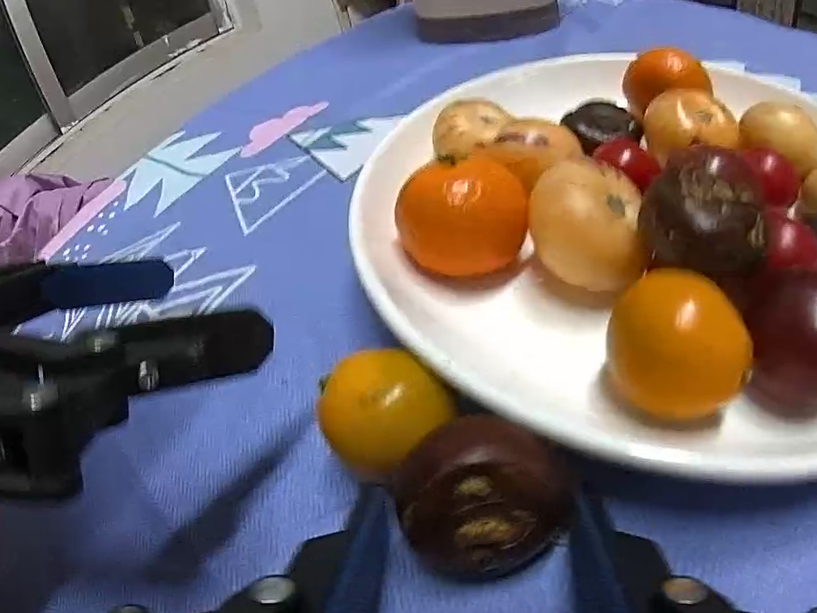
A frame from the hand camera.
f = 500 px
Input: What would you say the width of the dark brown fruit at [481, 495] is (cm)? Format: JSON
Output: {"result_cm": 3.9}
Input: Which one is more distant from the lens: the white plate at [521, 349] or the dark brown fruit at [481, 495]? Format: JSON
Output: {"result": "white plate"}
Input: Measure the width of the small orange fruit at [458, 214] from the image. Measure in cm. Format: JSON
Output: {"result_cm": 4.4}
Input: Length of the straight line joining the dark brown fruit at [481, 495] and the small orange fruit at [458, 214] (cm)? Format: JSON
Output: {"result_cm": 9.1}
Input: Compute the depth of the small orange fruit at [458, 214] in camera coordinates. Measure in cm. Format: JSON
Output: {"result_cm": 15.2}
